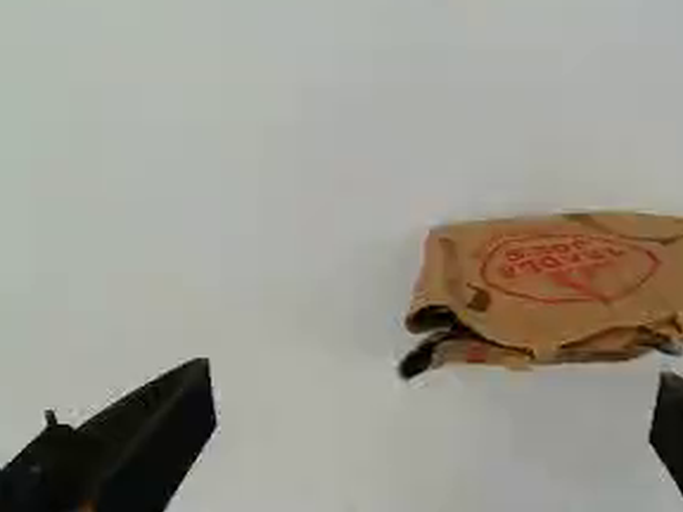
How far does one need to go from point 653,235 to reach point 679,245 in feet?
0.180

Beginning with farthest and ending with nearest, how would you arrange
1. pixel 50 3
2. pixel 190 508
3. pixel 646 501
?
pixel 50 3 > pixel 190 508 > pixel 646 501

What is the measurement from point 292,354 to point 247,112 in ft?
1.138

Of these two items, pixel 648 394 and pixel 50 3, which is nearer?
pixel 648 394

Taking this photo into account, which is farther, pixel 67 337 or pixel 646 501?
pixel 67 337

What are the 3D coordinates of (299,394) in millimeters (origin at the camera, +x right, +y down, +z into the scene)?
(-55, 189, 795)

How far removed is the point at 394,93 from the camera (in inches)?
31.51

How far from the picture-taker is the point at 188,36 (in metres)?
0.861

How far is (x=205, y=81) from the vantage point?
0.851 metres

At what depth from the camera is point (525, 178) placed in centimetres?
75.9

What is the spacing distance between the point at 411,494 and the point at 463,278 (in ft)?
1.168

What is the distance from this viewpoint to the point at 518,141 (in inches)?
30.09

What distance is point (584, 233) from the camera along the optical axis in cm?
63.5

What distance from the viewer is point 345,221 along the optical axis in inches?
31.52

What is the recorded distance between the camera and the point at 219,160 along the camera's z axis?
83.9cm

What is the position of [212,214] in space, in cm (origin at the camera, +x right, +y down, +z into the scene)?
(-17.8, -5.9, 83.5)

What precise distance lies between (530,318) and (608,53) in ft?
1.576

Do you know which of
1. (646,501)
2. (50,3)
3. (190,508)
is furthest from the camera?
(50,3)

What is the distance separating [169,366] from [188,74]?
413mm

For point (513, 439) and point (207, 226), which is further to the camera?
point (207, 226)

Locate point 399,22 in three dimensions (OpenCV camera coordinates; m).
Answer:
(0.083, -0.334, 0.806)

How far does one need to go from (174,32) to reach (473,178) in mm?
480

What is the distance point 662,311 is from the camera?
0.431 m
